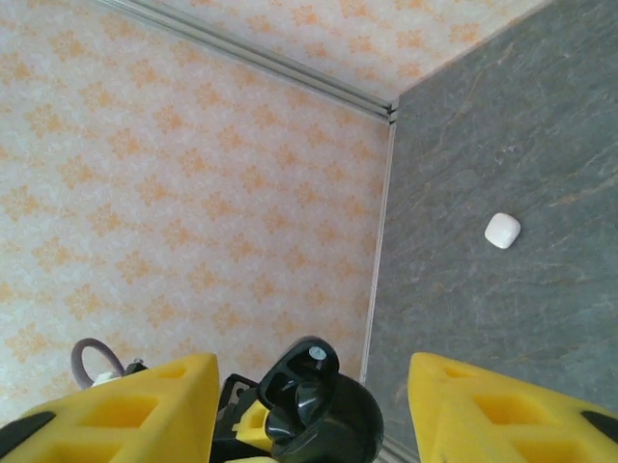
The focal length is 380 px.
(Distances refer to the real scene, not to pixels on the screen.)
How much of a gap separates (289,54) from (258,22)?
99 millimetres

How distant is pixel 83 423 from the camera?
6.2 centimetres

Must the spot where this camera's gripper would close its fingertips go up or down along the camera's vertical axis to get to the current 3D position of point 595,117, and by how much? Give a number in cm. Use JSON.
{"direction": "up", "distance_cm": 17.3}

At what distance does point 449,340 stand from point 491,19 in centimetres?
53.0

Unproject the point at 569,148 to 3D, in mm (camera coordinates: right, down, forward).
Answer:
(333, -104, 486)

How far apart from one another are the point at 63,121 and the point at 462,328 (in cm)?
74.2

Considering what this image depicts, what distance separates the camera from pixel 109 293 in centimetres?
64.9

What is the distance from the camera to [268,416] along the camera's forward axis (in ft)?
0.496

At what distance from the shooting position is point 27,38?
0.629 metres

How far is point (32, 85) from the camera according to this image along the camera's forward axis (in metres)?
0.625

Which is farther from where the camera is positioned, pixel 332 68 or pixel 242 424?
pixel 332 68

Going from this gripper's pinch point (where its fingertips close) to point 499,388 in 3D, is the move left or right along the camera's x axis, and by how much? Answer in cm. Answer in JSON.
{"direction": "right", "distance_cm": 3.5}

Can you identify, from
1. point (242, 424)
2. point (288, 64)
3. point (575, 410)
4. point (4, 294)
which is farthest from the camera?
point (288, 64)

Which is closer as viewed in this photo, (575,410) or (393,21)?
(575,410)

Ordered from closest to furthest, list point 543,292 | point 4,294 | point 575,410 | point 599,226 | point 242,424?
point 575,410 → point 242,424 → point 599,226 → point 543,292 → point 4,294

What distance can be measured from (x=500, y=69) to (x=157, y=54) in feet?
2.036

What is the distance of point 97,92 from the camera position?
66.8 centimetres

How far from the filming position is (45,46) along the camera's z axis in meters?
0.639

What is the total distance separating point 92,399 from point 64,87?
75.0 centimetres

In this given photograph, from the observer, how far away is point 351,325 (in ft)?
2.818

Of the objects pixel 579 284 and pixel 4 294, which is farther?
pixel 4 294

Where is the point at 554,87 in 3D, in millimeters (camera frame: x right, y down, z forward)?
(338, -197, 522)

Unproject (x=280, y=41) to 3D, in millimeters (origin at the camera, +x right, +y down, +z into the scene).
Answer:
(-66, -383, 770)

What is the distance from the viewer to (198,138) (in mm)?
743

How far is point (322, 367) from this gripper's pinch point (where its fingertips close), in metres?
0.062

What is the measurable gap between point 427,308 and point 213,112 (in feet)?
1.824

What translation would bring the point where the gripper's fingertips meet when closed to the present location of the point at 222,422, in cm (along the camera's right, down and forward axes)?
(-4.8, 6.6, 10.3)
